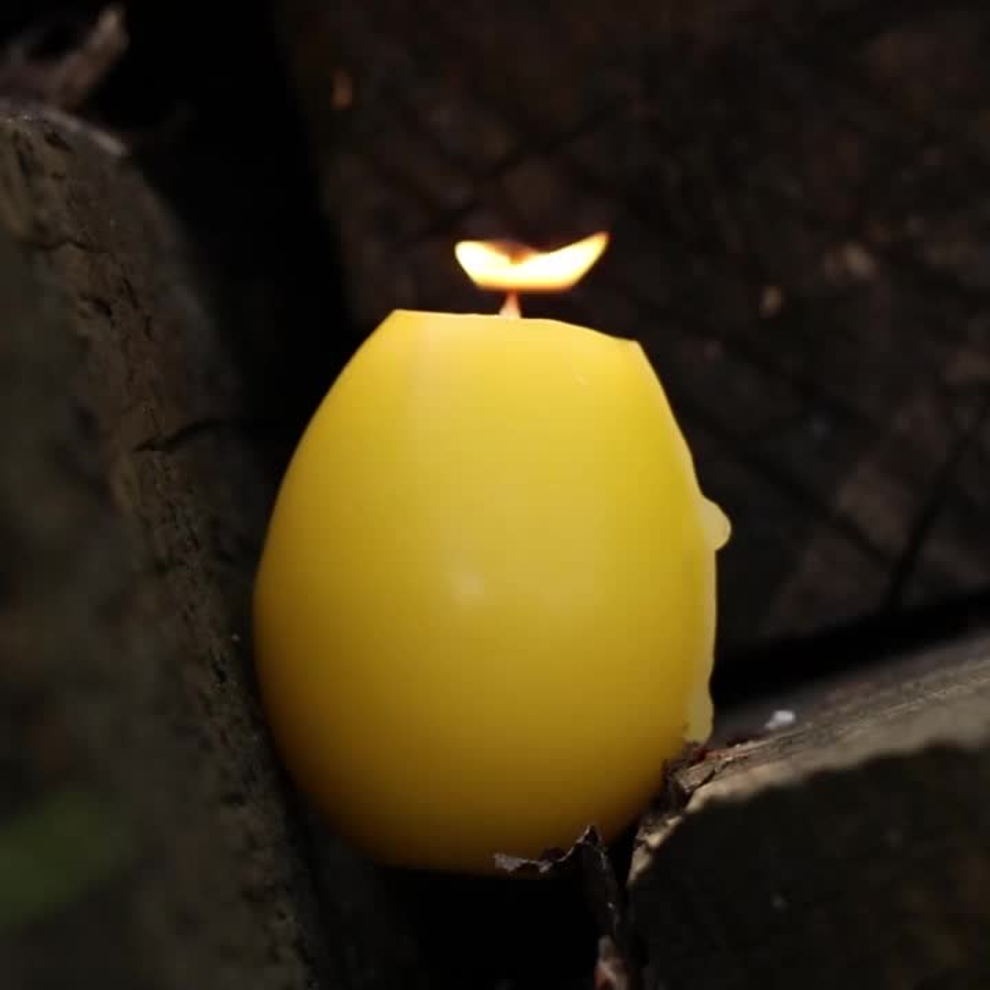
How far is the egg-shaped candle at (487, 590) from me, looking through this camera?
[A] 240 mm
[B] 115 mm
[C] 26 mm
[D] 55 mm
A
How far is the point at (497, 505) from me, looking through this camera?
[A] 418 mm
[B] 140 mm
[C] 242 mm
C
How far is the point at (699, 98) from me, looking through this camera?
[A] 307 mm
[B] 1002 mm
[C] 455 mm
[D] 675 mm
A
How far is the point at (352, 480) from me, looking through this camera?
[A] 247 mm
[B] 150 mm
A
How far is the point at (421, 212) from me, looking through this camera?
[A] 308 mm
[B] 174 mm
A
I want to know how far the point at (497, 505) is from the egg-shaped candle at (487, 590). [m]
0.009 m
